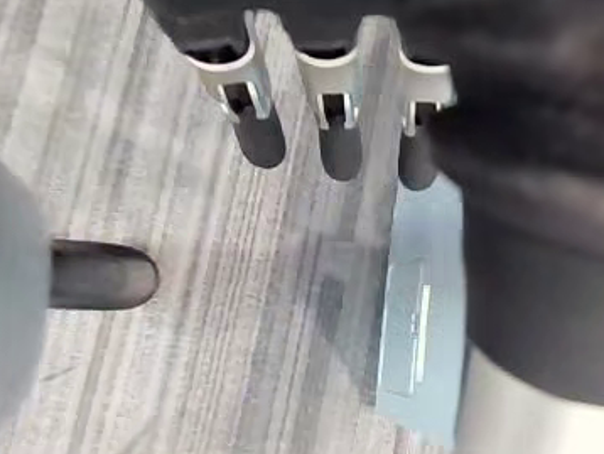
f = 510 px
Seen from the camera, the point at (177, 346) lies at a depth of 56.7cm.
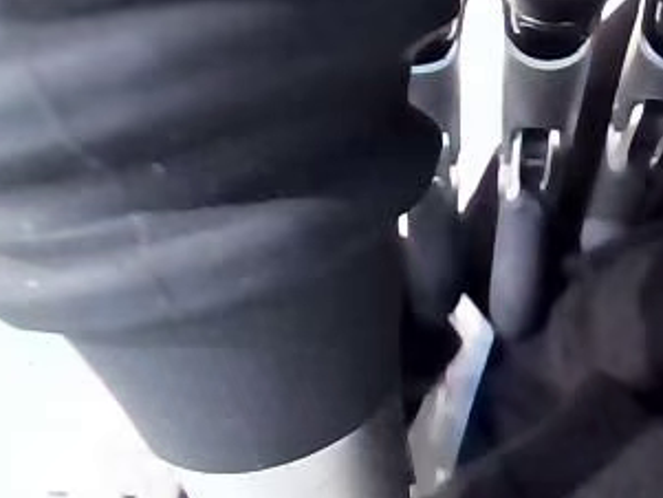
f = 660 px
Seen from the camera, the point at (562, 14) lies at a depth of 9.8cm.
